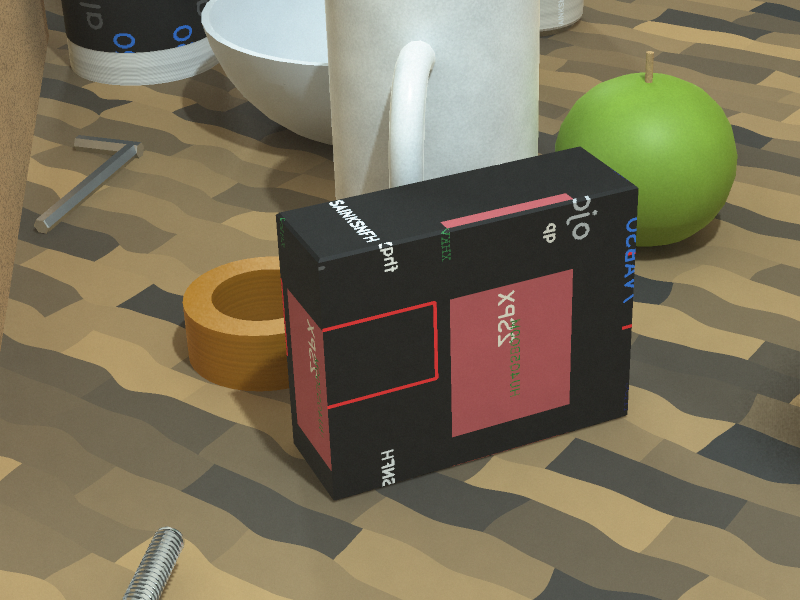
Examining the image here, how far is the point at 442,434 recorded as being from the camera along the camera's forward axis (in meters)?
0.413

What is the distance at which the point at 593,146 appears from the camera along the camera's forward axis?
0.500 meters

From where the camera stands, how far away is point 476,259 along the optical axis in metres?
0.392

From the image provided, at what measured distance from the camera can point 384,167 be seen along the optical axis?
0.477 metres

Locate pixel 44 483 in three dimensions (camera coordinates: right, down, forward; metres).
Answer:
(-0.096, 0.050, 0.419)

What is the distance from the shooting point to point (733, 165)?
20.03 inches

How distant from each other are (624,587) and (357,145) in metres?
0.172

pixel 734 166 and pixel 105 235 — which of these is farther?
pixel 105 235

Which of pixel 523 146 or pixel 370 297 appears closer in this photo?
pixel 370 297

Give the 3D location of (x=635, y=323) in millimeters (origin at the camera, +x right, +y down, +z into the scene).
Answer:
(74, 7, 484)

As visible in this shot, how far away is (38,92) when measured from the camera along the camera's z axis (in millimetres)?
664

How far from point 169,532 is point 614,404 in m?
0.132

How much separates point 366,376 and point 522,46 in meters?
0.129

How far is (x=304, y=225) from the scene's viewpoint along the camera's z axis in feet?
1.275

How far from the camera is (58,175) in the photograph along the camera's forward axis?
1.951ft

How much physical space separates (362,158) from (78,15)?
0.787 ft

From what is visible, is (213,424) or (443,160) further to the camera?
(443,160)

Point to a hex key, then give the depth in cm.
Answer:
[94, 180], 57.8 cm
